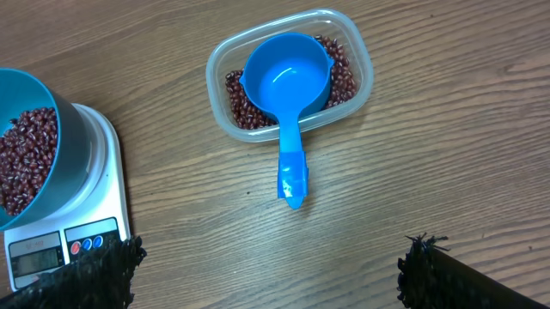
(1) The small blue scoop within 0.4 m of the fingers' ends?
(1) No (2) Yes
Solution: (2)
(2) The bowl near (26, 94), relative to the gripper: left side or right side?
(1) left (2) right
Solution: (1)
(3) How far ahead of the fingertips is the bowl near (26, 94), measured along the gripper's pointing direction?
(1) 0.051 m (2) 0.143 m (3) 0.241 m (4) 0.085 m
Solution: (3)
